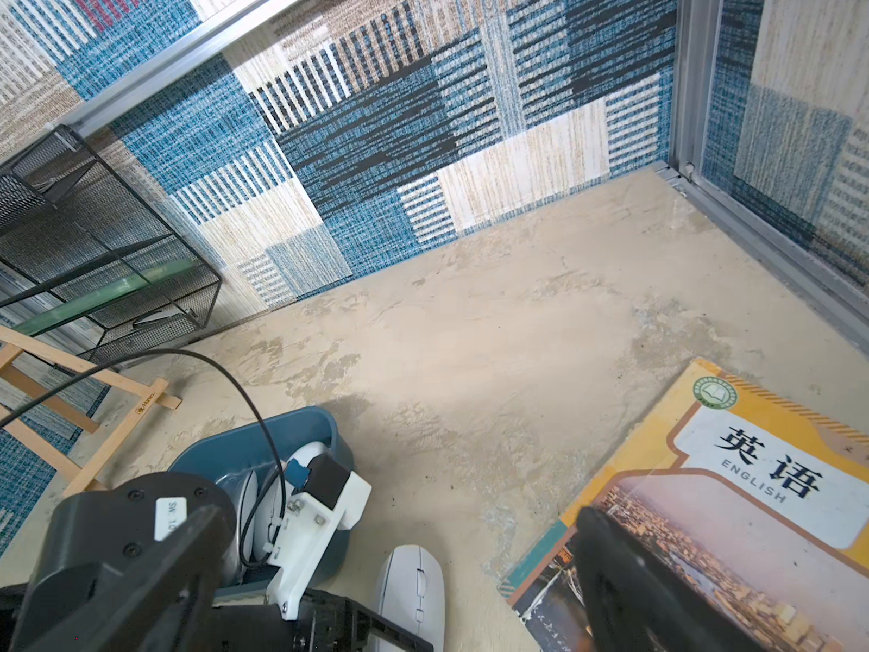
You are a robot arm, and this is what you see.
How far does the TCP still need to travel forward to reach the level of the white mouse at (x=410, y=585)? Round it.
Roughly 11 centimeters.
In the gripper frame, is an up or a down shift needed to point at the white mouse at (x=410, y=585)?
Down.
